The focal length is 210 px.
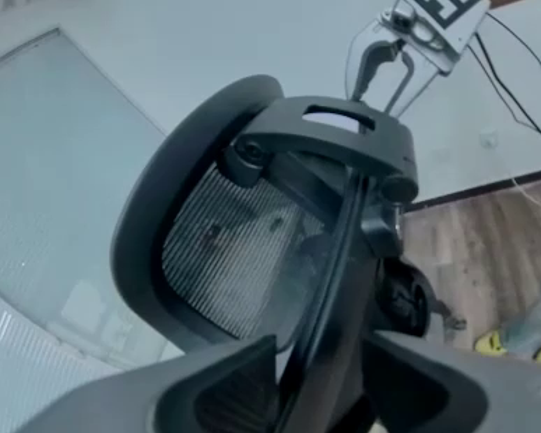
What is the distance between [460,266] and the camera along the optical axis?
0.740 meters

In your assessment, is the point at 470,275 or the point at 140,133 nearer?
the point at 470,275

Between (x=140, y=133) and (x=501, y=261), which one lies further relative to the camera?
(x=140, y=133)

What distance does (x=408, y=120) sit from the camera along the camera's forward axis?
80.9cm

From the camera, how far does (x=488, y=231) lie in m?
0.709

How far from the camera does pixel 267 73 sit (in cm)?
91.7

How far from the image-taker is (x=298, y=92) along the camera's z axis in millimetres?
937

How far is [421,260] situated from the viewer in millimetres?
917

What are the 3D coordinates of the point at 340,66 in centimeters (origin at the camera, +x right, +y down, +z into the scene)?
(27.2, -65.4, 77.5)

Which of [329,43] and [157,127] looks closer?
[329,43]

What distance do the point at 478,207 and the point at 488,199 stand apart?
80 millimetres

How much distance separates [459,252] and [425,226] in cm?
26.1

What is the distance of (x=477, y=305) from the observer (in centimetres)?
58.7

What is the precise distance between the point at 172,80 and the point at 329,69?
0.878m

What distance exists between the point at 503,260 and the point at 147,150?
1790mm

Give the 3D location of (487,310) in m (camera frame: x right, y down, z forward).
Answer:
(0.883, 0.387, 0.541)

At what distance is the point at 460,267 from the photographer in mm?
737

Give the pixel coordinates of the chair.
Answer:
[276, 206]
